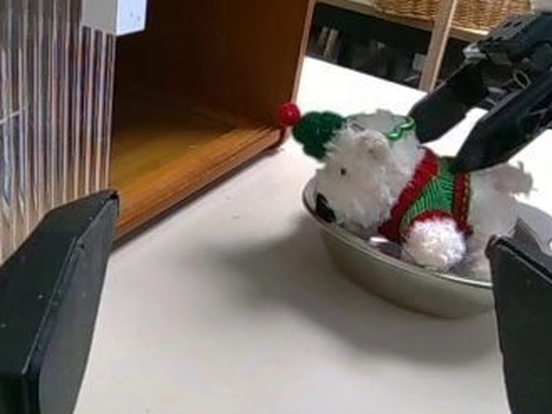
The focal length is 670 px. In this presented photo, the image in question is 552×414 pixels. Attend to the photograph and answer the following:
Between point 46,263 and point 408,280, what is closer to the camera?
point 46,263

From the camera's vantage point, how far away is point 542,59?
0.35m

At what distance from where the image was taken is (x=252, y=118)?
1.657 feet

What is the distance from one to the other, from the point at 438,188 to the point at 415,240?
1.48 inches

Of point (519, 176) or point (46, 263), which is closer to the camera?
point (46, 263)

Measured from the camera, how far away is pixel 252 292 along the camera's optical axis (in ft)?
1.17

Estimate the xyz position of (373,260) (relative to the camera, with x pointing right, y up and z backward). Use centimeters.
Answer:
(5.1, -2.8, -34.6)

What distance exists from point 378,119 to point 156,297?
0.15m

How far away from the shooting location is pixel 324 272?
38.4 cm

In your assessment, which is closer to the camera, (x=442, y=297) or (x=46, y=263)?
(x=46, y=263)

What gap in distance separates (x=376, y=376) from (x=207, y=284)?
10.1 centimetres

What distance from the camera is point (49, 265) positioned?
0.08 metres

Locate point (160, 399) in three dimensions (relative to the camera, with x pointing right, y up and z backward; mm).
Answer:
(-48, -80, -277)

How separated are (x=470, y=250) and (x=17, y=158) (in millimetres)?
225

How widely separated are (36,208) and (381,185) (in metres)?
0.17

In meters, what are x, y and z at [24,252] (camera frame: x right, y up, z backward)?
(-0.032, -0.006, -0.083)

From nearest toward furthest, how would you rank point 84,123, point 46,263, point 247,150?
point 46,263 → point 84,123 → point 247,150

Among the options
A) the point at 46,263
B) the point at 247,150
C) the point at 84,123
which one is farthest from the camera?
the point at 247,150

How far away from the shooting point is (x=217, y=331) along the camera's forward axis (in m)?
0.32

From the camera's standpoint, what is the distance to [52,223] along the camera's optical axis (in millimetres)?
90

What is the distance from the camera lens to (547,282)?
0.09m

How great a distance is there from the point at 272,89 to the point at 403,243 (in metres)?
0.20

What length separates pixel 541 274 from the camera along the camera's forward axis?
9.5 centimetres
